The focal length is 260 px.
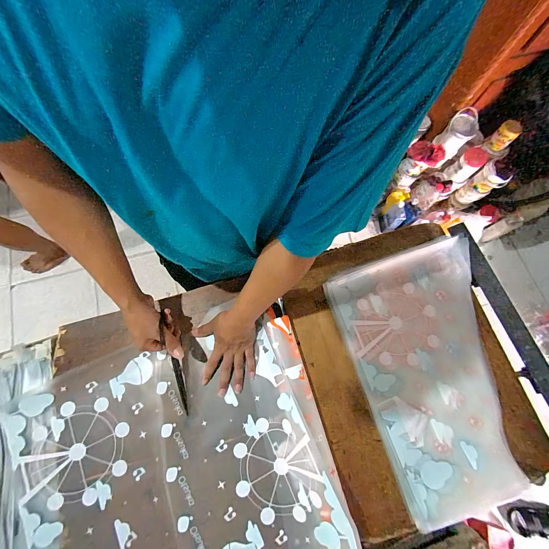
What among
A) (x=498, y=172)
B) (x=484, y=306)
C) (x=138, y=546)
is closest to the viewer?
(x=138, y=546)

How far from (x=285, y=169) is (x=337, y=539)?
595mm

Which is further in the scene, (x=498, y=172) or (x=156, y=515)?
(x=498, y=172)

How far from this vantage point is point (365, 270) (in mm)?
609

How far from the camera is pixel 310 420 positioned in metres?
0.500

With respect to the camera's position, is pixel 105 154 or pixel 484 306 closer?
pixel 105 154

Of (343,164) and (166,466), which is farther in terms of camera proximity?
(166,466)

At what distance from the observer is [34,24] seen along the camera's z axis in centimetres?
15.7

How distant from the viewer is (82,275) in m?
1.432

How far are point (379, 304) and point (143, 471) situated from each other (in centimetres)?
60.1

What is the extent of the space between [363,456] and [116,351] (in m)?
0.563

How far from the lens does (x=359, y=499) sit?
1.691 ft

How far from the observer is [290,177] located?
0.255 meters

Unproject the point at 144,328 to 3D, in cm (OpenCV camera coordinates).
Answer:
(-23.4, 9.7, 46.6)

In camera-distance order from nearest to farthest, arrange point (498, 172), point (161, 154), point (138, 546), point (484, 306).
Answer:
1. point (161, 154)
2. point (138, 546)
3. point (484, 306)
4. point (498, 172)

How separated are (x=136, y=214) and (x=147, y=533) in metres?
0.583

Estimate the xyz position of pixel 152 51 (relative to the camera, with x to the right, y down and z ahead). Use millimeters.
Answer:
(-79, -144, 168)

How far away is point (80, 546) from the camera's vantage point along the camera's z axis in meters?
0.473

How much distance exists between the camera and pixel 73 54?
0.168 meters

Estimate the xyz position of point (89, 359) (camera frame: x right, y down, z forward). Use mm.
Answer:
(-398, 182, 558)

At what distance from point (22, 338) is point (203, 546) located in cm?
143.2

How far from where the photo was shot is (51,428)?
1.695 feet

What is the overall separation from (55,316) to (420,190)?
2.081m
